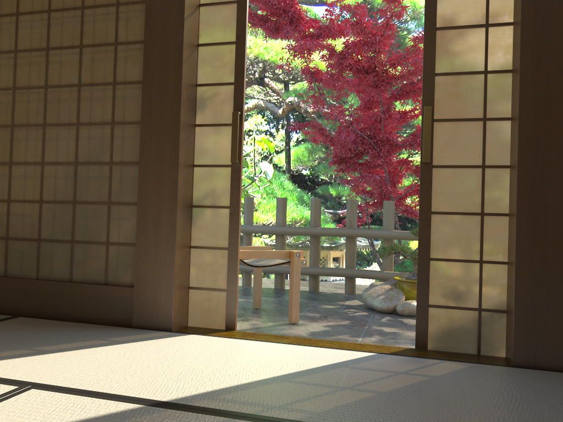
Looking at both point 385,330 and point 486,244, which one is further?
point 385,330

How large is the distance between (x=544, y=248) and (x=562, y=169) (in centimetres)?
38

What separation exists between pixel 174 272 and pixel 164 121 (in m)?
0.88

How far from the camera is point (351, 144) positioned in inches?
228

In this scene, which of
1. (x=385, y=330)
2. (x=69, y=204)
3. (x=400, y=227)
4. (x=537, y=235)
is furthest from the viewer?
(x=400, y=227)

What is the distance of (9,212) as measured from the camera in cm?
323

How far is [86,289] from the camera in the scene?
3000 mm

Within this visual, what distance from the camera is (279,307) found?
429 cm

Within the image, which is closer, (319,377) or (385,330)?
(319,377)

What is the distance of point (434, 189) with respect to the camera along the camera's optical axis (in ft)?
8.62

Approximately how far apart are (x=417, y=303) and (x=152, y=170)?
1.67m

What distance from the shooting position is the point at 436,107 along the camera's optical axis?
104 inches

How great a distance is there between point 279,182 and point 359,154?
3.38m

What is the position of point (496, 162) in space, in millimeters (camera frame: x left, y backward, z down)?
(-1123, -2549, -254)

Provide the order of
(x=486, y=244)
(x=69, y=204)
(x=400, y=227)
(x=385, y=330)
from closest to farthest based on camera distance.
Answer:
1. (x=486, y=244)
2. (x=69, y=204)
3. (x=385, y=330)
4. (x=400, y=227)

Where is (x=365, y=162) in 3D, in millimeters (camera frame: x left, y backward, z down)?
(-1023, -5946, -587)

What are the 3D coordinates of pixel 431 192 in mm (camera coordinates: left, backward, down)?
(-805, -2619, -102)

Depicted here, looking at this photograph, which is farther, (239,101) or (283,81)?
(283,81)

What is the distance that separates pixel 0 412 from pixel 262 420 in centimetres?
84

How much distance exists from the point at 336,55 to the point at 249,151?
12.9 feet

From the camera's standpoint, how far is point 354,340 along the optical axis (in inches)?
125

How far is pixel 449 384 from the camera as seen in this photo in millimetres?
2004

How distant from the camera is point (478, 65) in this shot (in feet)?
8.49
